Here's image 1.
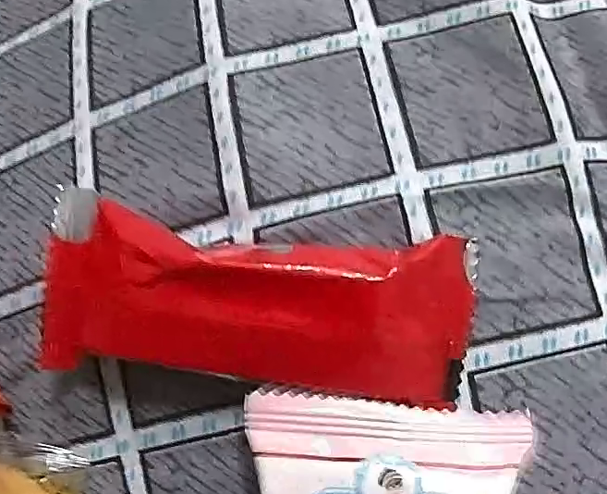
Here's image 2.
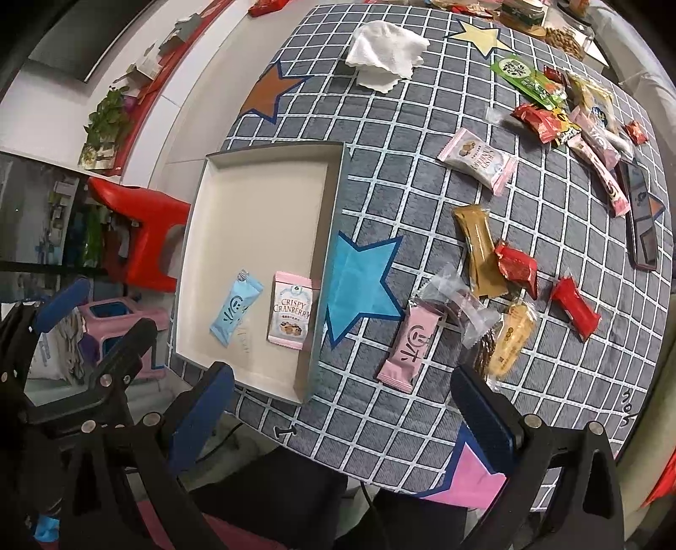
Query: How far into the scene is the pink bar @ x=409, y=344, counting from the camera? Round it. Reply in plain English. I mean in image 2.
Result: The pink bar @ x=409, y=344 sits about 24 cm away.
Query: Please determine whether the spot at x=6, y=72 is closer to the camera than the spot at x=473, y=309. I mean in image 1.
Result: No
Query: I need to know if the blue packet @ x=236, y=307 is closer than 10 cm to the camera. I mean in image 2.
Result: No
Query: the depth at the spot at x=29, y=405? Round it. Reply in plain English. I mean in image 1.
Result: It's roughly 13 cm from the lens.
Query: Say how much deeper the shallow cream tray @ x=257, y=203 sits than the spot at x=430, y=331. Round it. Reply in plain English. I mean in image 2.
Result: Something like 6 cm.
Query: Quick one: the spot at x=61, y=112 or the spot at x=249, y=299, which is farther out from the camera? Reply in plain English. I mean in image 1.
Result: It's the spot at x=61, y=112.
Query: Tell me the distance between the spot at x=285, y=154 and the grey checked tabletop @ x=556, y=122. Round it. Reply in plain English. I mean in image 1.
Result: Around 6 cm, point to point.
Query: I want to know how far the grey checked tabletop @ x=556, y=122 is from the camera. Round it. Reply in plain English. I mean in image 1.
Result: About 13 cm from the camera.
